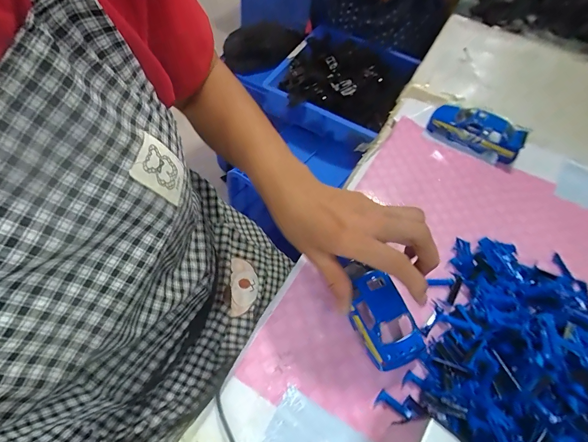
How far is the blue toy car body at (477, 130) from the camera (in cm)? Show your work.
Edges: (434, 111), (521, 149)
Physical span ≈ 13.6 cm
Span in the image = √((521 - 434)² + (149 - 111)²) = 95 px
Focal length ≈ 330 px
Depth = focal length · physical span / span in the image = 330 · 13.6 / 95 = 47.2 cm
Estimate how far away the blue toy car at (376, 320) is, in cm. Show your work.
Edges: (338, 257), (401, 366)
Physical span ≈ 12.2 cm
Span in the image = √((401 - 338)² + (366 - 257)²) = 126 px
Depth = focal length · physical span / span in the image = 330 · 12.2 / 126 = 32.0 cm
